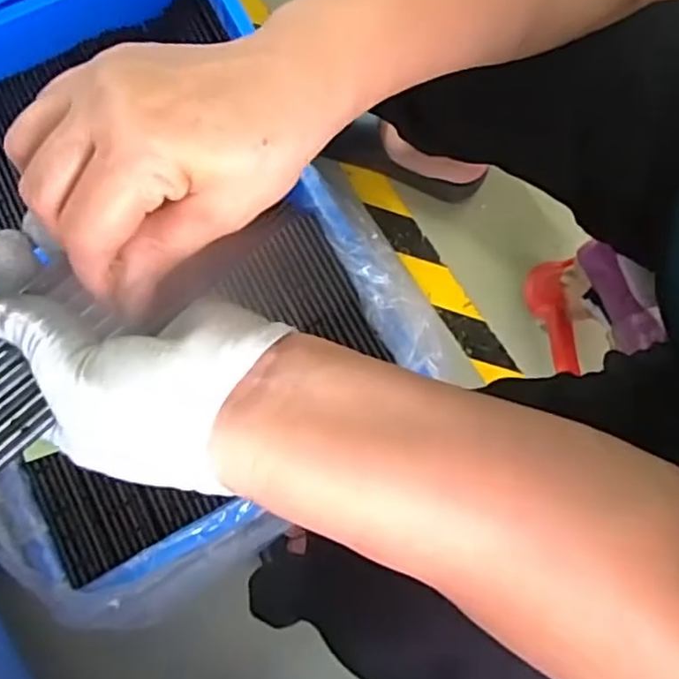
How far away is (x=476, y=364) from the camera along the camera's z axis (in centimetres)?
77.1

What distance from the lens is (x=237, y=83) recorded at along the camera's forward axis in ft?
0.718

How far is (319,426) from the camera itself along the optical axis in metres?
0.231

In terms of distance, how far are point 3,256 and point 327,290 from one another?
1.496 ft

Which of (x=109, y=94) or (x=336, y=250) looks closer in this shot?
(x=109, y=94)

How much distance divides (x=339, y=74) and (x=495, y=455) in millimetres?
152

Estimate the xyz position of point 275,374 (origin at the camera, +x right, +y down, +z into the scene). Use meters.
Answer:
(-0.023, 0.010, 0.237)

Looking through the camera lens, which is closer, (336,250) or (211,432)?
(211,432)

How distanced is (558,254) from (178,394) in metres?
0.653

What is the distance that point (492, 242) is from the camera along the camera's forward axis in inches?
31.18

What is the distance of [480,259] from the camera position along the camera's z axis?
0.792 metres

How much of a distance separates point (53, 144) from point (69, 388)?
0.086 meters

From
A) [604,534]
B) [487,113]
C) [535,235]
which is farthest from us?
[535,235]

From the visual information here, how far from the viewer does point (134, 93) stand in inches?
8.20

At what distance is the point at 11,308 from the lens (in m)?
0.250

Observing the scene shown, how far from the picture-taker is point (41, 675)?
0.690 meters

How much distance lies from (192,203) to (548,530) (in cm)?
17.3

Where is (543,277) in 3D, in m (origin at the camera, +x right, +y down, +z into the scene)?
(0.237, -0.080, 0.756)

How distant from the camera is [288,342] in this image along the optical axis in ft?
0.816

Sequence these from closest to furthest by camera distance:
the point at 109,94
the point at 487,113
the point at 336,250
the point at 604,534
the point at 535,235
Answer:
the point at 109,94
the point at 604,534
the point at 487,113
the point at 336,250
the point at 535,235

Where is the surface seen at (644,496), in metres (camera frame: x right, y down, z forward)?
(0.113, 0.055, 0.254)

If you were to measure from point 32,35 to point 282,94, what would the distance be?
0.718 metres
